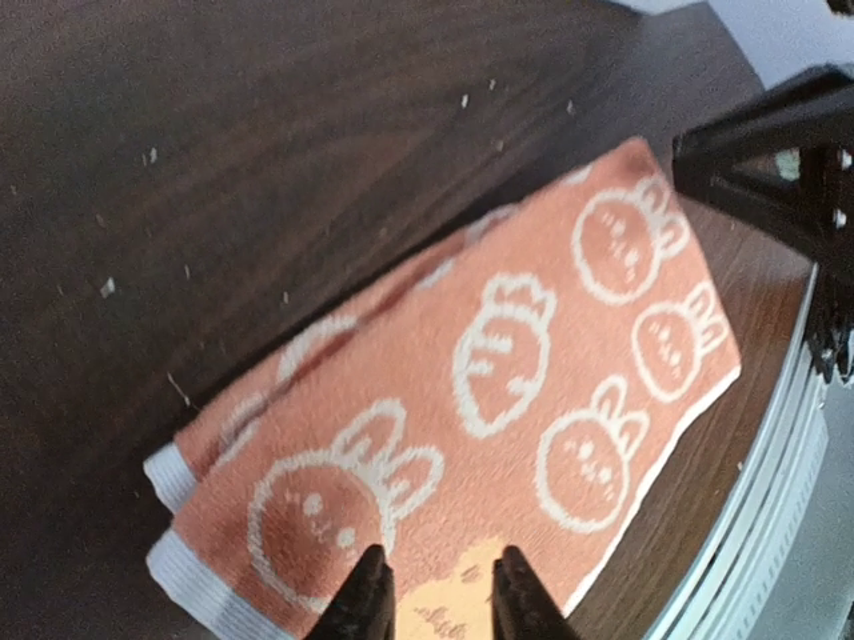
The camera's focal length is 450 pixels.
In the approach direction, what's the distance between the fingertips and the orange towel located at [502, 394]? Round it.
0.07 m
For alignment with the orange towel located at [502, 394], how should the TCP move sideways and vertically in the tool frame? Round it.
0.02 m right, then 0.01 m up
